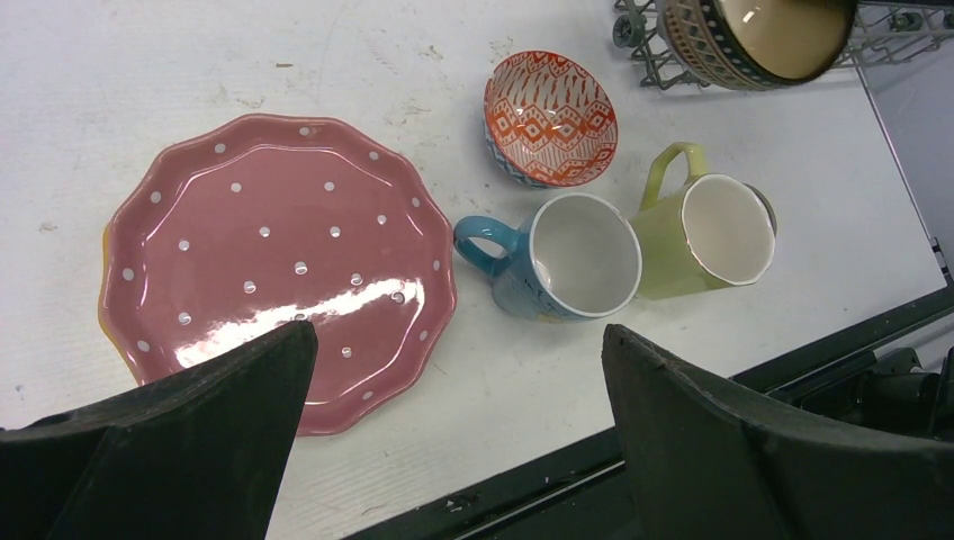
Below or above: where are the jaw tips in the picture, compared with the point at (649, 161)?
The jaw tips appear below the point at (649, 161) in the picture.
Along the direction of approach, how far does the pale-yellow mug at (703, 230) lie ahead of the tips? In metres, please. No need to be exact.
0.18 metres forward.
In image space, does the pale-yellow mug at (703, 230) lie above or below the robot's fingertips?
In the picture, the pale-yellow mug at (703, 230) is above the robot's fingertips.
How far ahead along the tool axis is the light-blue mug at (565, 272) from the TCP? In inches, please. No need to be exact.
The light-blue mug at (565, 272) is 6 inches ahead.
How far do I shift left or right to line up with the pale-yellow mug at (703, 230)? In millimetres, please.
180 millimetres right.
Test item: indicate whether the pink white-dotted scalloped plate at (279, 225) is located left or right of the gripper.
For the pink white-dotted scalloped plate at (279, 225), it's left.
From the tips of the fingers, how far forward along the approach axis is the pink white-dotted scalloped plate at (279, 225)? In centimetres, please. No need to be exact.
13 centimetres or so.
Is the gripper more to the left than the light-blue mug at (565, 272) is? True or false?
true
